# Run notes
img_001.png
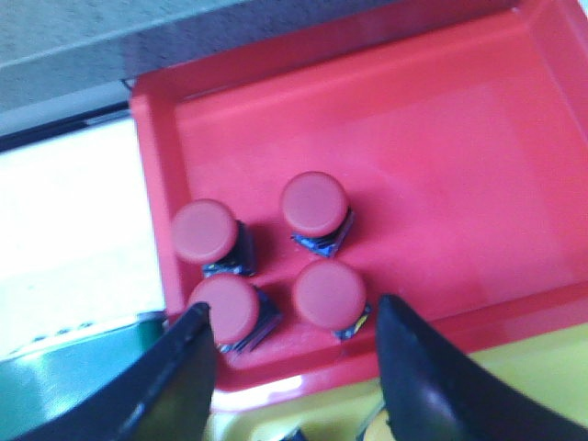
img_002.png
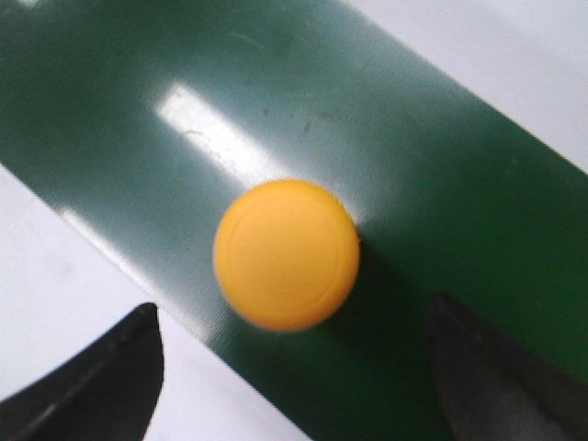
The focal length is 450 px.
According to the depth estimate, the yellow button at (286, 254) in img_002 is 113 millimeters from the camera.
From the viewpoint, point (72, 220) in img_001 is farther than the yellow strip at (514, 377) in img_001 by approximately 67 millimeters.
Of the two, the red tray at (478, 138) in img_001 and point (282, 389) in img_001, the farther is the red tray at (478, 138) in img_001.
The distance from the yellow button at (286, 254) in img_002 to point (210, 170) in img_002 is 92 millimeters.
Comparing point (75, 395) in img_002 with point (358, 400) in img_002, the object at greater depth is point (358, 400) in img_002.
